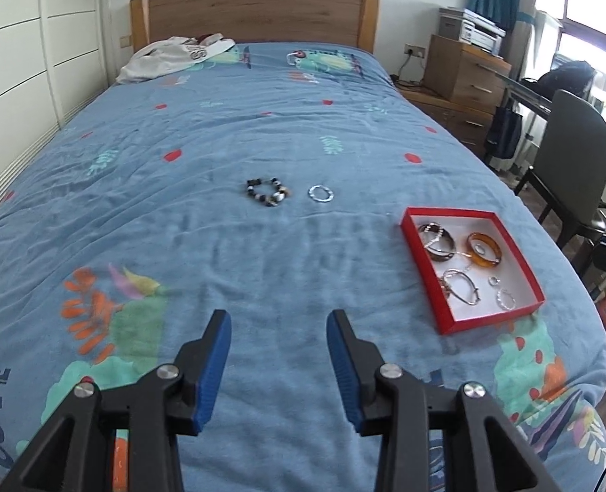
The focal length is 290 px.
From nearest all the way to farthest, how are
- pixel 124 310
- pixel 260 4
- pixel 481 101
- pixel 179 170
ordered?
pixel 124 310 < pixel 179 170 < pixel 260 4 < pixel 481 101

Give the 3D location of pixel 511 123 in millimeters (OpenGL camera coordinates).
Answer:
(1360, 764, -1375)

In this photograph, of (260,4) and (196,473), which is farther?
(260,4)

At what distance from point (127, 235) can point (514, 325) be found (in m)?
0.60

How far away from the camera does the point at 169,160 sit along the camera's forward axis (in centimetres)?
52.1

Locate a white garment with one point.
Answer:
(170, 54)

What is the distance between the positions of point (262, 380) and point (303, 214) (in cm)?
25.8

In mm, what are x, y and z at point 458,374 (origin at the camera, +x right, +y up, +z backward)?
(189, -153, -285)

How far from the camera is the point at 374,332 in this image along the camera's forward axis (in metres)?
0.32

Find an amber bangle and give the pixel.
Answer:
(485,249)

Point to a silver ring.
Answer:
(321,194)

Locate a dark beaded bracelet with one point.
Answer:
[268,191]

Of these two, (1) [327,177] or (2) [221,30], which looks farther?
(2) [221,30]

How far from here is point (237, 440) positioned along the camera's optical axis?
0.742 feet

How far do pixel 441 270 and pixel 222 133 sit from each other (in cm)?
54.4

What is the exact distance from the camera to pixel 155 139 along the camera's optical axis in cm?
58.8

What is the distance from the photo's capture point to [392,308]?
0.34 meters

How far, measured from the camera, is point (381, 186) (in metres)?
0.53

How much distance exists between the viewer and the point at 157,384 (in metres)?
0.07

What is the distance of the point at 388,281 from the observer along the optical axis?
0.37 metres

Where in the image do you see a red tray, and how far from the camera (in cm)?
(420, 249), 39.0 cm

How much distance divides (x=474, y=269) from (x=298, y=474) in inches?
15.21

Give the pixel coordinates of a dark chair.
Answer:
(575,169)
